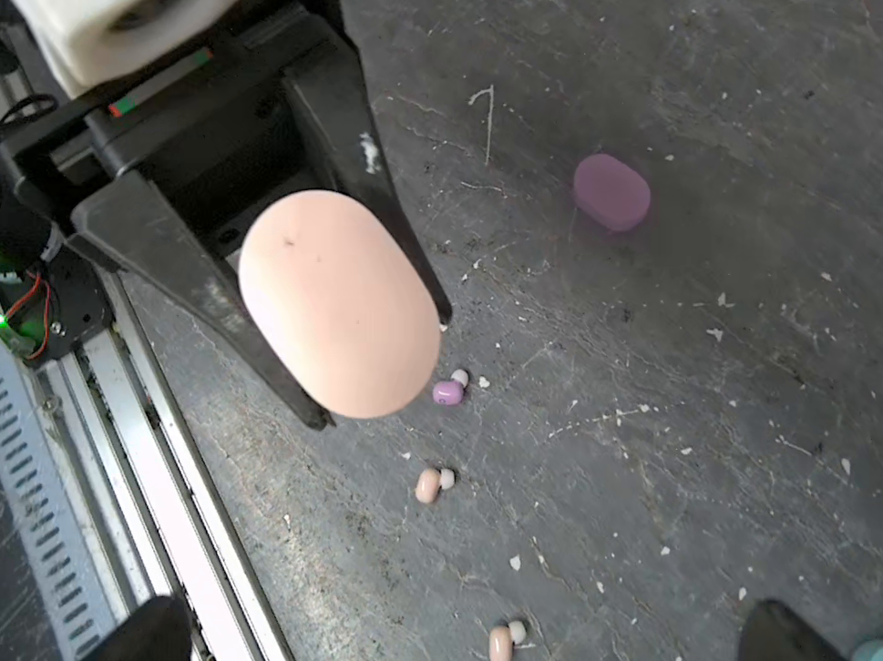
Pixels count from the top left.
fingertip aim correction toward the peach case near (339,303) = left by 36 mm / up by 12 mm
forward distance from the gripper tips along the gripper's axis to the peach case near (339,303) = 76 mm
